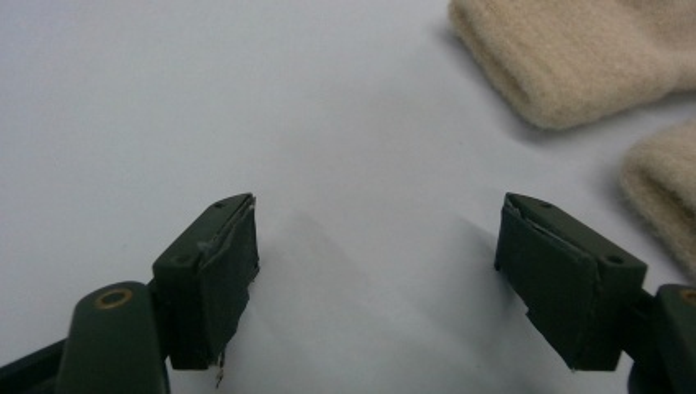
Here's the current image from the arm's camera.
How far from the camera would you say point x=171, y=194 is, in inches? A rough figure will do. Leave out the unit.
5
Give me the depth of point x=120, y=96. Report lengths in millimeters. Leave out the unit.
140
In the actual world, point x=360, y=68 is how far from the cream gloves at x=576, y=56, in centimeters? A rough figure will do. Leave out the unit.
8
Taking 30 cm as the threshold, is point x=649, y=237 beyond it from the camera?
no
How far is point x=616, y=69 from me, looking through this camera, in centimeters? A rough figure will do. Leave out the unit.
12
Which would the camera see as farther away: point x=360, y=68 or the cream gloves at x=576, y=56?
point x=360, y=68
